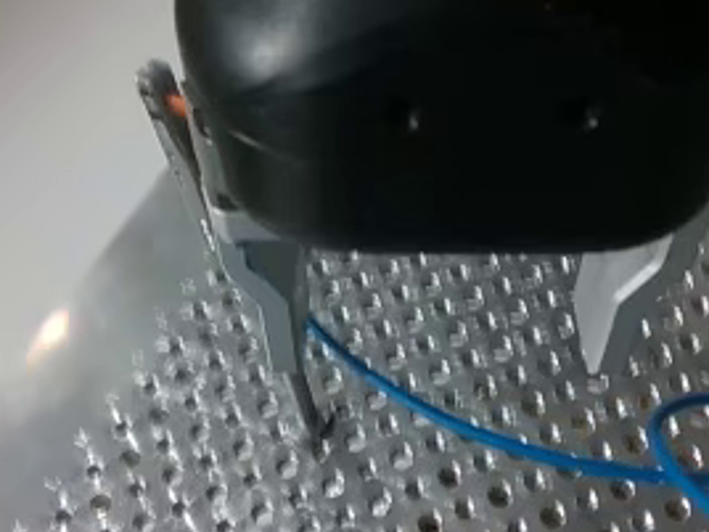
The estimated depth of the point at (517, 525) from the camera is 0.288 metres.
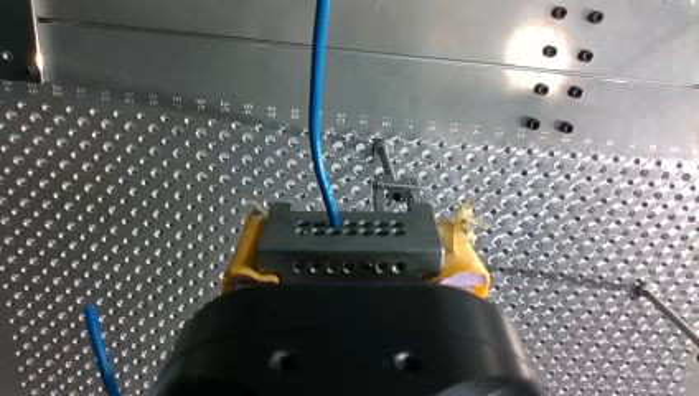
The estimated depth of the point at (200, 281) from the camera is 0.489 metres.
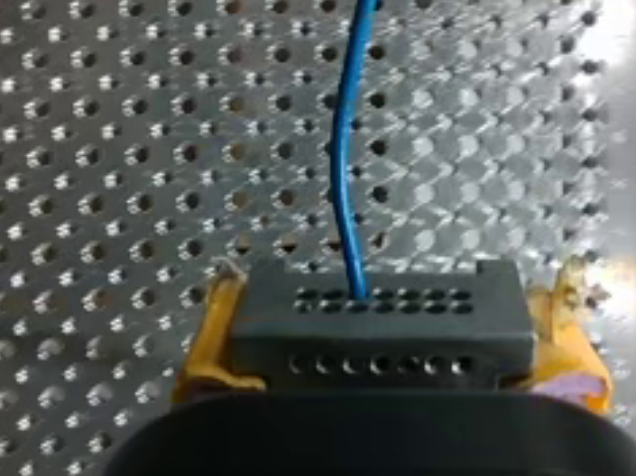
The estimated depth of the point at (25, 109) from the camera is 0.349 metres.
